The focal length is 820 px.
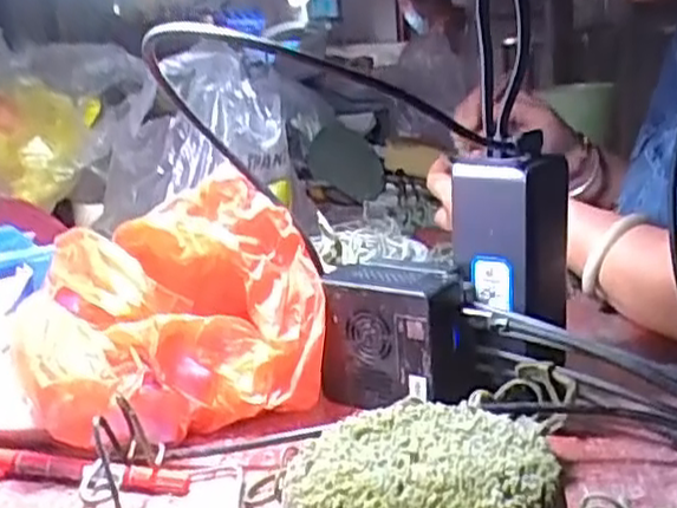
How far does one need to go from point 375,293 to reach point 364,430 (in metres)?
0.106

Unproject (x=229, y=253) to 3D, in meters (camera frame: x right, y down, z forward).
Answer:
(-0.061, 0.000, 0.464)

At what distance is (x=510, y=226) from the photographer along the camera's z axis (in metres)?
0.441

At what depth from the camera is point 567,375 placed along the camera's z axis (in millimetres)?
411

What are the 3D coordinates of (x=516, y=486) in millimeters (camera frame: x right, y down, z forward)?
(63, 82, 288)

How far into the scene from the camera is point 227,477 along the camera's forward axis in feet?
1.300

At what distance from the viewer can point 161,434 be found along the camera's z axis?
42.8 centimetres

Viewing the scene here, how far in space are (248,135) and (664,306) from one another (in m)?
0.345

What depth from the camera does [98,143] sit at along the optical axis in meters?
0.816

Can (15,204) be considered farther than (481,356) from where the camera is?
Yes

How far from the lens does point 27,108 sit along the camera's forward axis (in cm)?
85.5

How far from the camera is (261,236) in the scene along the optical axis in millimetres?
469

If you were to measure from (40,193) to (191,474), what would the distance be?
505mm

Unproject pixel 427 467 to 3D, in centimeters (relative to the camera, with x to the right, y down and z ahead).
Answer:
(3.3, 7.8, 30.0)

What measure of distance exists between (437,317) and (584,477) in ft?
0.358

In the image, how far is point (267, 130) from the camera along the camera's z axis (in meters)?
0.659

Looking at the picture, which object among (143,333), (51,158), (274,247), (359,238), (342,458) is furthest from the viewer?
(51,158)

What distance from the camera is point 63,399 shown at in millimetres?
411

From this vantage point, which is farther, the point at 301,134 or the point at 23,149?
the point at 301,134

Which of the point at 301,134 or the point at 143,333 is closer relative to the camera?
the point at 143,333

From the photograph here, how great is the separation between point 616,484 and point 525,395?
7.3 centimetres

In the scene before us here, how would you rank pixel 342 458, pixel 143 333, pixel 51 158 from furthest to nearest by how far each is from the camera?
pixel 51 158, pixel 143 333, pixel 342 458

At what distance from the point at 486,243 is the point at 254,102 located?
1.012 feet
